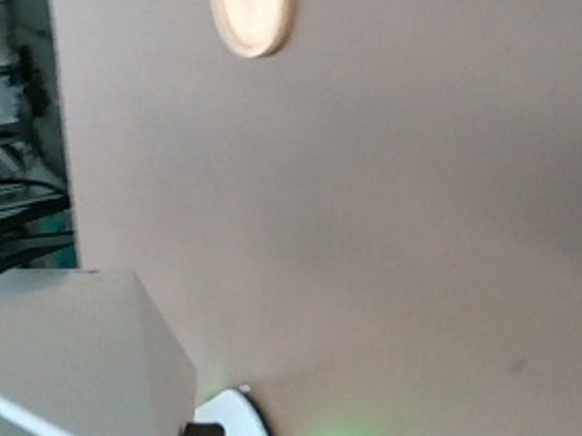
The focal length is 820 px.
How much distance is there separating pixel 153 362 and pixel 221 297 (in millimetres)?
930

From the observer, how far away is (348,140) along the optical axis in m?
0.771

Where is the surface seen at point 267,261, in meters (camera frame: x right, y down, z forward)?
(-0.029, 0.050, 0.965)

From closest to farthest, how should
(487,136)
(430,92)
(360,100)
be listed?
(487,136) < (430,92) < (360,100)

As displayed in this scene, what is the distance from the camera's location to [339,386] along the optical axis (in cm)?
88.3

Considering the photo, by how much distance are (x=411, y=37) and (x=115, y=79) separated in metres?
0.747

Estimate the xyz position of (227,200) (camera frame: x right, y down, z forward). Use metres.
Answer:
(-0.081, -0.023, 1.023)

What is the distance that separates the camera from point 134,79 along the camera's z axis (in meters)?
1.223

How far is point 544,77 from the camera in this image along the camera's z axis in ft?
1.824

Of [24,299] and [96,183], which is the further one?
[96,183]

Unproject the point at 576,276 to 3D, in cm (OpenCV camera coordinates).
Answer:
(19.2, 3.9, 57.2)

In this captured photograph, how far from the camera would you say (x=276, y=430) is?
103.8 cm

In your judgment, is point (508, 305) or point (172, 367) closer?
point (172, 367)

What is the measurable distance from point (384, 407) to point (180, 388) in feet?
2.149

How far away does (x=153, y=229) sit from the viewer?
4.188ft

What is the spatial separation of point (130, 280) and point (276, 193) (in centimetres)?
70.4

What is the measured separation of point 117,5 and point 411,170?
27.58 inches

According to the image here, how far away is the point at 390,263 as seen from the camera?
2.477 ft

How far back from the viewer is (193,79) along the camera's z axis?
1040mm

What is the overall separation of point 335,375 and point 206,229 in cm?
31.0

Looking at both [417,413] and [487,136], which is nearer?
[487,136]

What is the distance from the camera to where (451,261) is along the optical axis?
681 mm

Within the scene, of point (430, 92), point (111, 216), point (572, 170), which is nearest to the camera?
point (572, 170)
